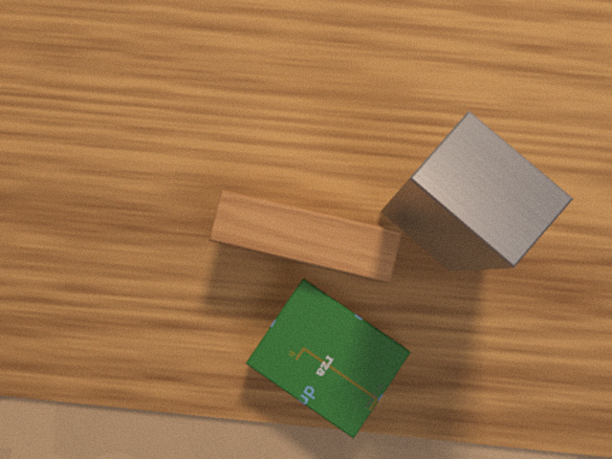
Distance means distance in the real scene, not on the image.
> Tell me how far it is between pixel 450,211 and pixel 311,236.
Approximately 0.099 m.
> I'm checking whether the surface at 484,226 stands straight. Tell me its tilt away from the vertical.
Approximately 90 degrees.
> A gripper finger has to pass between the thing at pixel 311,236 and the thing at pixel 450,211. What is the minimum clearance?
Approximately 0.005 m.
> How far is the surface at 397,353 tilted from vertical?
Approximately 90 degrees.
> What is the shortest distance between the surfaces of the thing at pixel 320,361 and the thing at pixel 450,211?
Approximately 0.048 m.
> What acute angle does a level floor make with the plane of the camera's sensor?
Approximately 4 degrees.
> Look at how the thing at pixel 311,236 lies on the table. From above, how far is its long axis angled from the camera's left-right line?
Approximately 13 degrees.
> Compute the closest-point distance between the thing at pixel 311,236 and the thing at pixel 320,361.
Approximately 0.008 m.
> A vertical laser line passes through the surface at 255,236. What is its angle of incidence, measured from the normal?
Approximately 0 degrees.
